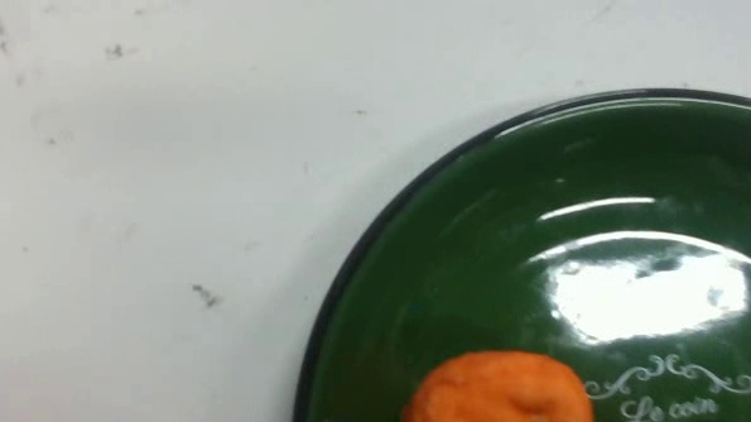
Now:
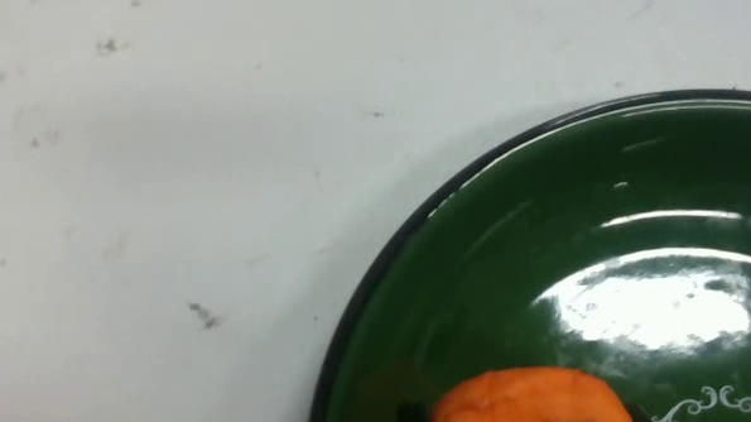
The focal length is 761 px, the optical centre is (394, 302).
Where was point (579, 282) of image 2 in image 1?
[542, 263]
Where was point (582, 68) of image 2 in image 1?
[547, 68]
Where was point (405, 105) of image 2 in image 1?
[386, 103]
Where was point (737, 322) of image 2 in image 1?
[683, 298]
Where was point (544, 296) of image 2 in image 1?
[509, 276]
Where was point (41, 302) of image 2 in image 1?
[60, 284]
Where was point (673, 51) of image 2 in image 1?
[631, 50]
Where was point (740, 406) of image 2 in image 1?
[684, 373]
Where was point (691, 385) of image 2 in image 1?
[640, 355]
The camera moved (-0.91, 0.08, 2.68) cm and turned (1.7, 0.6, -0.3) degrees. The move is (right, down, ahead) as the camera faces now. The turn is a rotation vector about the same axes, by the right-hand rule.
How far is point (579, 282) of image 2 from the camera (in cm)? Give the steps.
Same point in image 1: (542, 263)
Lens distortion: small
Corrected for the turn = (542, 263) rotated by (-1.7, -0.6, 0.3) degrees = (534, 286)
Disparity in x = 534 - 579 = -45 px
Pixels from centre = 534 - 394 = 140 px
Depth = (focal length * move right - pixels from centre * move ahead) / disparity = (761 * (-0.91) - 140 * 2.68) / (-45) = (-692.51 - 375.2) / (-45) = -1067.71 / (-45) = 23.7 cm
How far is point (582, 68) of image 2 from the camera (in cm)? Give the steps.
Same point in image 1: (547, 68)
Lens distortion: small
Corrected for the turn = (547, 68) rotated by (-1.7, -0.6, 0.3) degrees = (539, 94)
Disparity in x = 539 - 582 = -43 px
Pixels from centre = 539 - 394 = 145 px
Depth = (focal length * move right - pixels from centre * move ahead) / disparity = (761 * (-0.91) - 145 * 2.68) / (-43) = (-692.51 - 388.6) / (-43) = -1081.11 / (-43) = 25.1 cm
